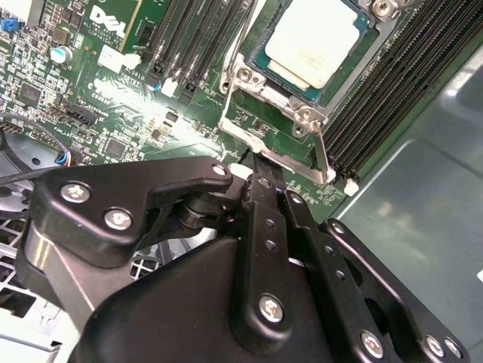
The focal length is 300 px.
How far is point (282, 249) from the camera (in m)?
0.084
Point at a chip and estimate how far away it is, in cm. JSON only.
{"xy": [29, 94], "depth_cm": 18.3}
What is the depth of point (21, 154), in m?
0.214
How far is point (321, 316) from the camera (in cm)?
7.6
